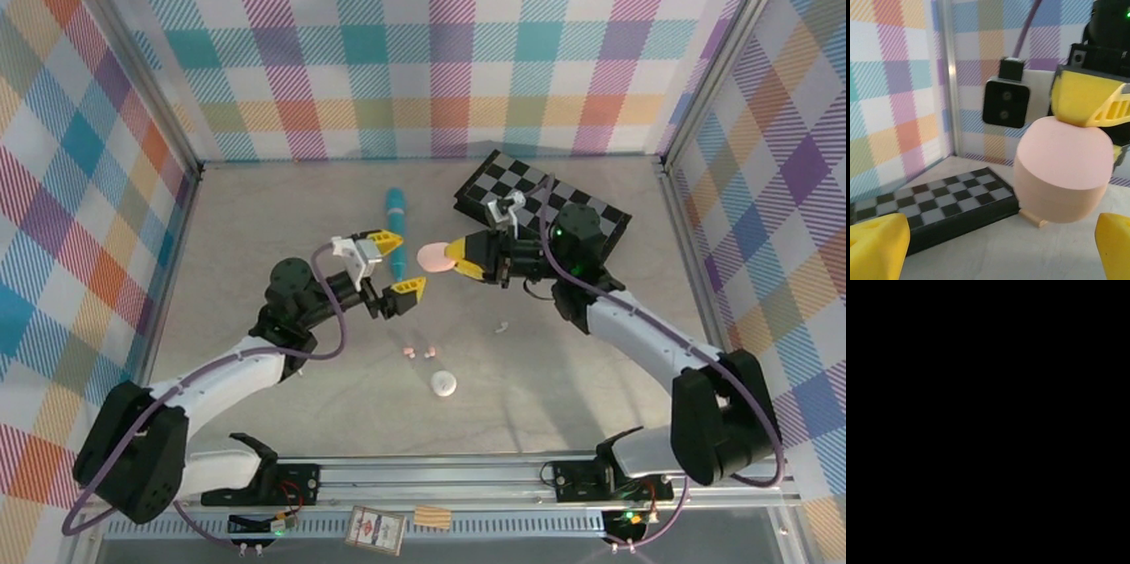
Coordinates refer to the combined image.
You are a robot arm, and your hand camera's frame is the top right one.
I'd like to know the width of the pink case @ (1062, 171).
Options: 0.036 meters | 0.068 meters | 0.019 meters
0.036 meters
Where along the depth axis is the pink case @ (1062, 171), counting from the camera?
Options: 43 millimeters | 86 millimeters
86 millimeters
